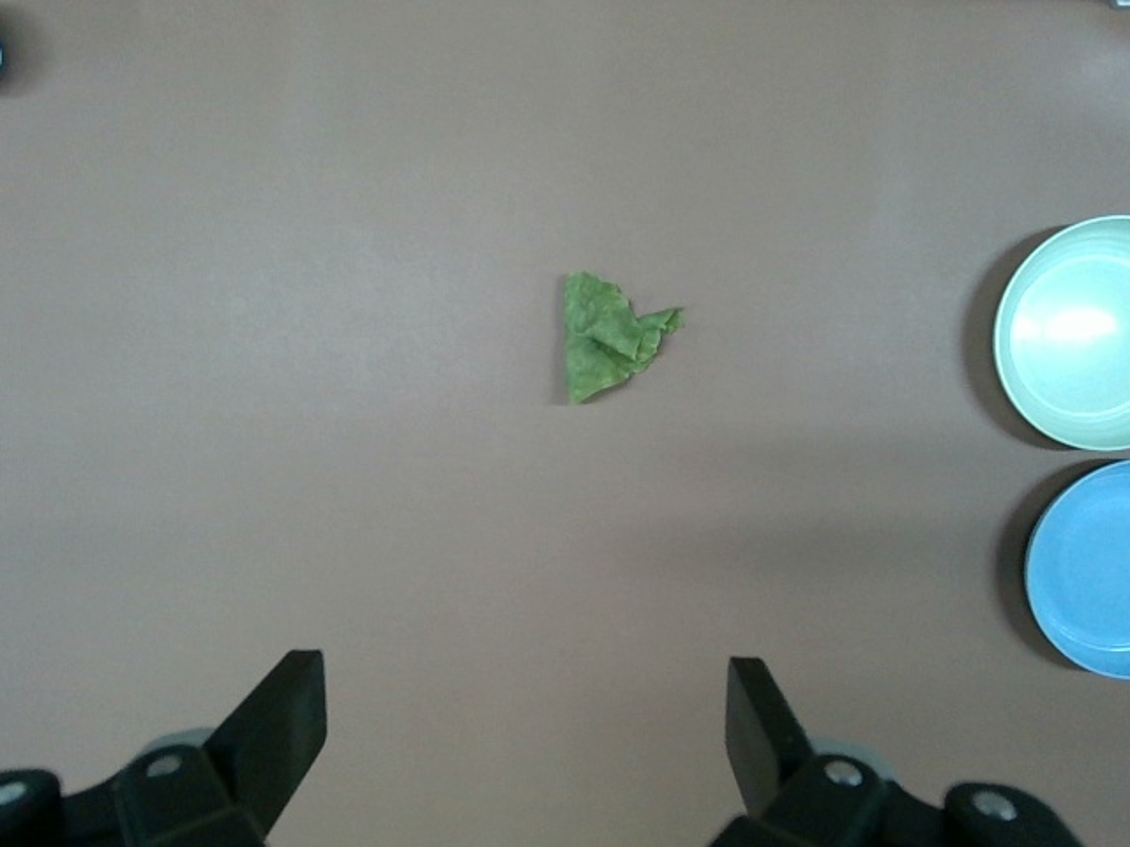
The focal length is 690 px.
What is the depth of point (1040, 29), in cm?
58.5
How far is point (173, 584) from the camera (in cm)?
62.4
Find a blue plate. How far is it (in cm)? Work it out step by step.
Position in the image: (1088, 570)
Edges: (1077, 482), (1077, 664)
Apparent size = 664 - 482 = 182 px
Physical size ~ 16.0 cm
Distance = focal length * physical size / apparent size = 690 * 16.0 / 182 = 60.7 cm
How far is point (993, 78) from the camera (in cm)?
58.8
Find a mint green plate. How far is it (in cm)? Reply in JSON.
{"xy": [1070, 330], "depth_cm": 59.0}
